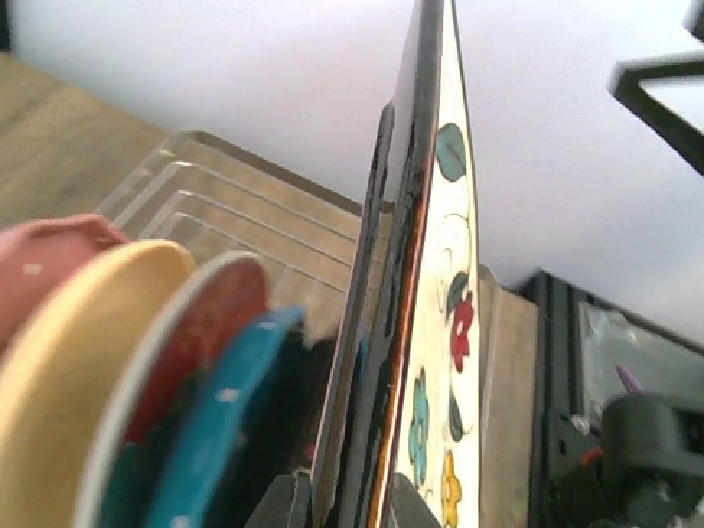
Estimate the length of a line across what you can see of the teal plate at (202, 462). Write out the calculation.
Actual size ≈ 2.9 cm
Endpoints: (169, 450), (232, 474)
Size in the image = sqrt((232 - 169)^2 + (474 - 450)^2) = 67 px
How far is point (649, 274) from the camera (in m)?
0.685
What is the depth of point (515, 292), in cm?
75.2
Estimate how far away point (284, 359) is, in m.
0.274
